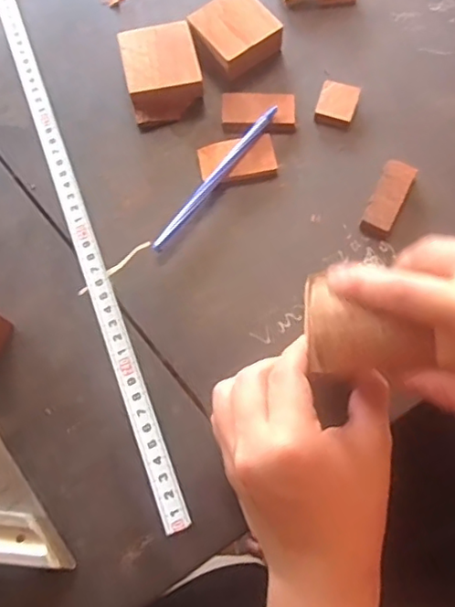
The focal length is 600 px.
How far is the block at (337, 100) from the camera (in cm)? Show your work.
Endpoints: (342, 83), (332, 124)
Physical size ≈ 3.3 cm
Size in pixels = √((342 - 332)² + (124 - 83)²) = 42 px
Depth = focal length × physical size / size in pixels = 600 × 3.3 / 42 = 47.1 cm
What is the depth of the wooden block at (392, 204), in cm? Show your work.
Endpoints: (404, 162), (370, 236)
Physical size ≈ 5.7 cm
Size in pixels = √((404 - 370)² + (236 - 162)²) = 81 px
Depth = focal length × physical size / size in pixels = 600 × 5.7 / 81 = 42.2 cm
